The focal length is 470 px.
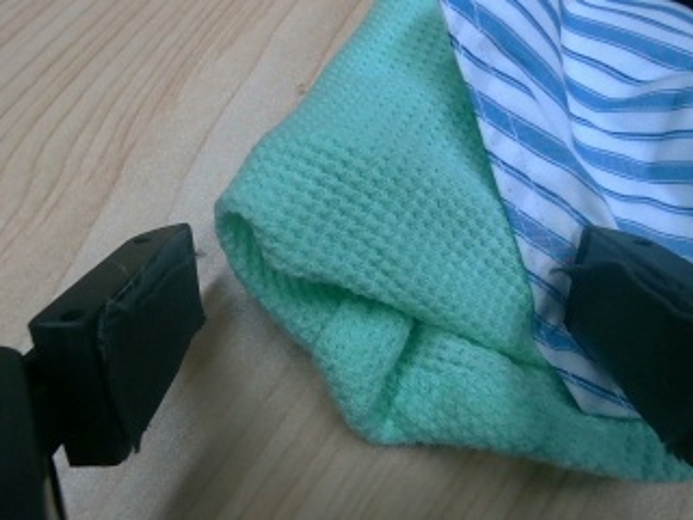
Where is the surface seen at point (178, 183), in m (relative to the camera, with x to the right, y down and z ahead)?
(-0.041, -0.019, 0.114)

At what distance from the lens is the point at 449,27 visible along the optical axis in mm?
82

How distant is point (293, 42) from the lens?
0.131 meters

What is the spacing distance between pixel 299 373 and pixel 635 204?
3.10 inches

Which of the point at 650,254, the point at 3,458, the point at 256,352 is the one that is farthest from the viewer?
the point at 256,352

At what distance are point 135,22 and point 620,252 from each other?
0.135 meters

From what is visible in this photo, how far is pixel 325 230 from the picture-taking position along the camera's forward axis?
0.277 feet

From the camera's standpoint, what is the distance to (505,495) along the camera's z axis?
9.1 cm

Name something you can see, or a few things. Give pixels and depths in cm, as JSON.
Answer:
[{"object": "striped cloth", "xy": [670, 120], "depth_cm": 9.9}]

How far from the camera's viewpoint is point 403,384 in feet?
0.298

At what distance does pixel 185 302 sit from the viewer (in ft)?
0.278

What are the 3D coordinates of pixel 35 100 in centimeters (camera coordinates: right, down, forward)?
(-8.1, -4.1, 12.1)

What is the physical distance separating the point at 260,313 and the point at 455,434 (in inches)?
1.85

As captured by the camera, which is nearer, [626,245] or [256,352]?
[626,245]

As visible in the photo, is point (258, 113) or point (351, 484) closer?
point (351, 484)

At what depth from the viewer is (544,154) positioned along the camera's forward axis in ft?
0.287

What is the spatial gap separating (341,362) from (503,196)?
4.2 centimetres

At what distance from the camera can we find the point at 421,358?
91 mm
